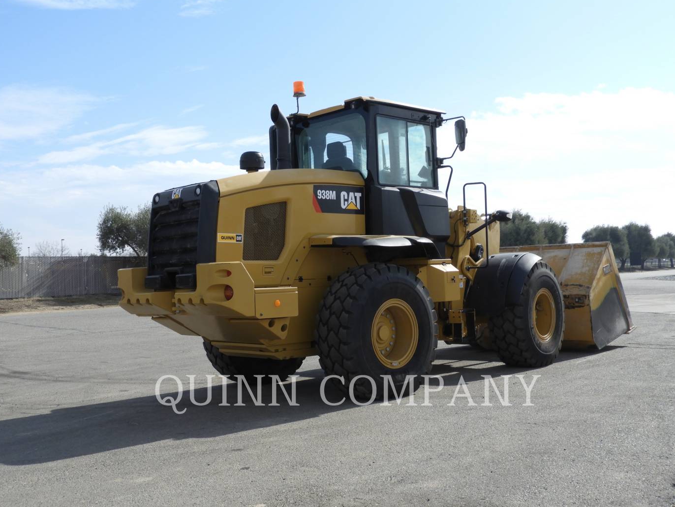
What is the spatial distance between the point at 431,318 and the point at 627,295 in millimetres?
21137

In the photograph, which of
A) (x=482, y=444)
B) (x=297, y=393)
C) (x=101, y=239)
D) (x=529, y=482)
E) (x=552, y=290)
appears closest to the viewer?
(x=529, y=482)

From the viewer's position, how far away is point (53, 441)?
557 cm

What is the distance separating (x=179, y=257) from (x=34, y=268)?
30.0 metres

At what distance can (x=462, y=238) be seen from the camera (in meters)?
8.84

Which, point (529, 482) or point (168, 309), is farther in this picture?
point (168, 309)

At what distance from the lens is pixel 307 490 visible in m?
4.09

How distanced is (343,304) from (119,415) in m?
2.44

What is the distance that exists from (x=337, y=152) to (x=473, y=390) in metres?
3.10

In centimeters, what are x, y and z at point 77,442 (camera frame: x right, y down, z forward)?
(-213, 154, 551)

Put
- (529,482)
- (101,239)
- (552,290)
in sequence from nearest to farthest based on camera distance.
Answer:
(529,482) < (552,290) < (101,239)

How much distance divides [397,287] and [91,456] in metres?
3.29

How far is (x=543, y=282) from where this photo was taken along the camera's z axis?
29.2ft

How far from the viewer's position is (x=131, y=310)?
23.1 ft

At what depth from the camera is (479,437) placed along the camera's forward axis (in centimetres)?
517

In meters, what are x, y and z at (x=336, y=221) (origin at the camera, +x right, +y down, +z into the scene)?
(-0.01, -0.33, 7.10)

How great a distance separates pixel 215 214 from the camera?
6331mm

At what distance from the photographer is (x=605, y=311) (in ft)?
33.5

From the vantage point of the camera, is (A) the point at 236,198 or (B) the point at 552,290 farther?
(B) the point at 552,290

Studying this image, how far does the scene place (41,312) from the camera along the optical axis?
2837cm

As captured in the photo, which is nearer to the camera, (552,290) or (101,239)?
(552,290)

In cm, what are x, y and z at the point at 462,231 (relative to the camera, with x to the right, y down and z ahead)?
(164, -29, 887)

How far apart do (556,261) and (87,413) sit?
24.7 ft
